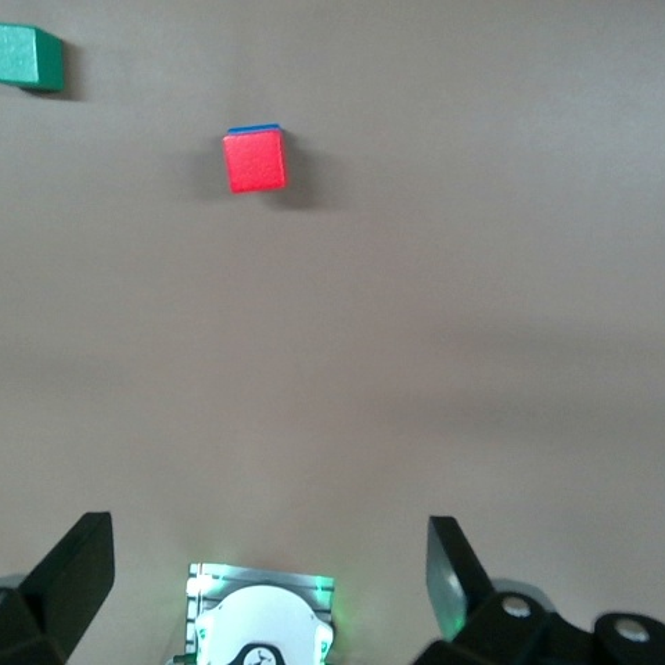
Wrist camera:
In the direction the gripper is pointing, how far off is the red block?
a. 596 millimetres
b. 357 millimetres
b.
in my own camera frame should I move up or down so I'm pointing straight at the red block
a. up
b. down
a.
